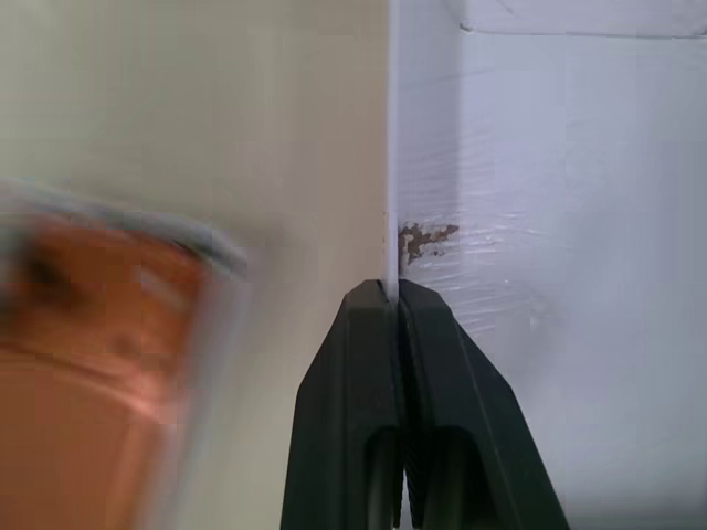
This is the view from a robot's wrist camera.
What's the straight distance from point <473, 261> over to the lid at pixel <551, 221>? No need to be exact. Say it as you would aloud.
three centimetres
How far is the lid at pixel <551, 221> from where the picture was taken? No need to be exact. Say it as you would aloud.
thirteen centimetres
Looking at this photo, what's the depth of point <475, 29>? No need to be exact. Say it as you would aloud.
fourteen centimetres
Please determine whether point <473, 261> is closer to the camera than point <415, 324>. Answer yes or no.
no
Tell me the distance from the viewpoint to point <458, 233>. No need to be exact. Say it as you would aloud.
twelve centimetres
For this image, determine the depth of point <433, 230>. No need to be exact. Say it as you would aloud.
twelve centimetres
